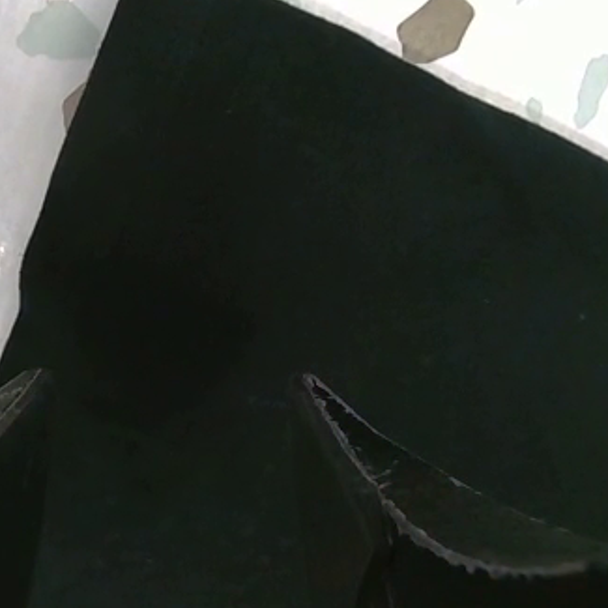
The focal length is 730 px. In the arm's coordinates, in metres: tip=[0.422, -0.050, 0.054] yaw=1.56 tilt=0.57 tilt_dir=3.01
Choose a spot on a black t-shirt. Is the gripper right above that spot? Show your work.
Black t-shirt: at (405, 242)
Where the gripper would land: (163, 322)
Gap right in the picture ≈ 0.061 m
Gap up in the picture ≈ 0.020 m
Picture right, in the arm's axes = (cos(yaw), sin(yaw)) = (cos(1.56), sin(1.56)) = (0.011, 1.000)
Picture up, in the arm's axes = (-sin(yaw), cos(yaw)) = (-1.000, 0.011)
Move = gap right * picture right + gap up * picture up = 0.061 * (0.011, 1.000) + 0.020 * (-1.000, 0.011) = (-0.019, 0.061) m
Goal = tip + move = (0.422, -0.050) + (-0.019, 0.061) = (0.403, 0.011) m
Distance to move = sqrt((-0.019)^2 + 0.061^2) = 0.064 m
Lined up (within 0.02 m)? 0.064 >= 0.02, so no
